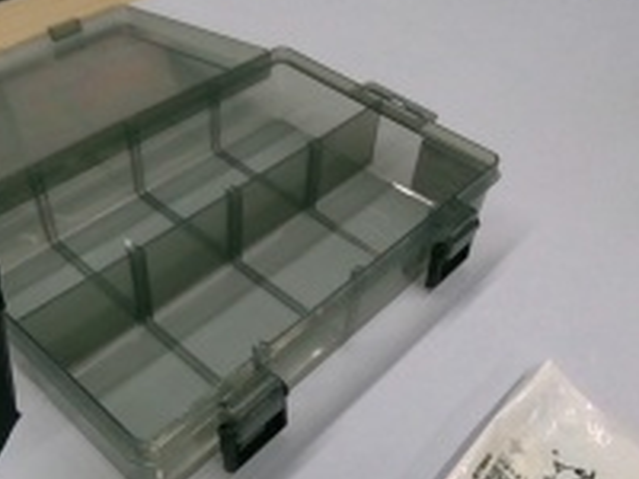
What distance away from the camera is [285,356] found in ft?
0.744

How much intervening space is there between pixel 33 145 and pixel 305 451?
0.667 ft

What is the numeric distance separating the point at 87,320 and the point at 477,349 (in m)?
0.150

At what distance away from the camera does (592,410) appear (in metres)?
0.257

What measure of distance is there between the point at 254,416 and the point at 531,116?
0.887 feet

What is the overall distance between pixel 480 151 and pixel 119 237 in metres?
0.161

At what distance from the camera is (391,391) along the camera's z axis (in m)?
0.257

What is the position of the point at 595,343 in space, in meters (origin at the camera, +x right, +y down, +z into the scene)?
(0.113, 0.043, 0.285)

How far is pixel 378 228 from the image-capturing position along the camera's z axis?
1.059 feet

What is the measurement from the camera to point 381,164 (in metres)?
0.347

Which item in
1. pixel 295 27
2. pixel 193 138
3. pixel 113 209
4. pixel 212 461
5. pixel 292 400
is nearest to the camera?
pixel 212 461

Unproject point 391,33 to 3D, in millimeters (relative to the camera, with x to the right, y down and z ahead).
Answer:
(46, -134, 464)

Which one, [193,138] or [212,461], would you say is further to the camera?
[193,138]

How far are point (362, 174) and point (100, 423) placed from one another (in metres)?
0.197

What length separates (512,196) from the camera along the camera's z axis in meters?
0.351

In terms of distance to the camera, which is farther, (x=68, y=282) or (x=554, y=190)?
(x=554, y=190)

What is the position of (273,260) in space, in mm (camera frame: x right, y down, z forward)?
(-20, 9, 301)

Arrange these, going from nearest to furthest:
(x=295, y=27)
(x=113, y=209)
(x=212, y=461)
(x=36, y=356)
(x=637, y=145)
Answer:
(x=36, y=356), (x=212, y=461), (x=113, y=209), (x=637, y=145), (x=295, y=27)

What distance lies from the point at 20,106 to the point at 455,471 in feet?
0.913

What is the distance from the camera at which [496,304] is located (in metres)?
0.295

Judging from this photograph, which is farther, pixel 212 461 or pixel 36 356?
pixel 212 461

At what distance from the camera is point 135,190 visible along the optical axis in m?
0.322

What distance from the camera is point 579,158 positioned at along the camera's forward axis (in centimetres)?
38.0
